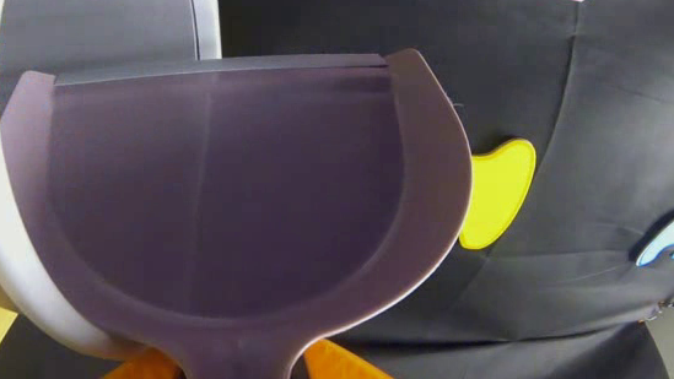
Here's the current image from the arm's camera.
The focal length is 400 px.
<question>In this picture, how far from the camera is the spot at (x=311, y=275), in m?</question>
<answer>0.151 m</answer>
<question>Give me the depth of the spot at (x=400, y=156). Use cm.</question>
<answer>17.1 cm</answer>
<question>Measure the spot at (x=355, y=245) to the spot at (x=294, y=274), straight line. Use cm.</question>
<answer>2.8 cm</answer>
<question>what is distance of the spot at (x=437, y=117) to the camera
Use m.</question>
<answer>0.168 m</answer>
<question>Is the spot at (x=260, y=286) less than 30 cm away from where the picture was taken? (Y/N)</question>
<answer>Y</answer>
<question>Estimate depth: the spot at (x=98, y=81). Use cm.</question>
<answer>15.0 cm</answer>
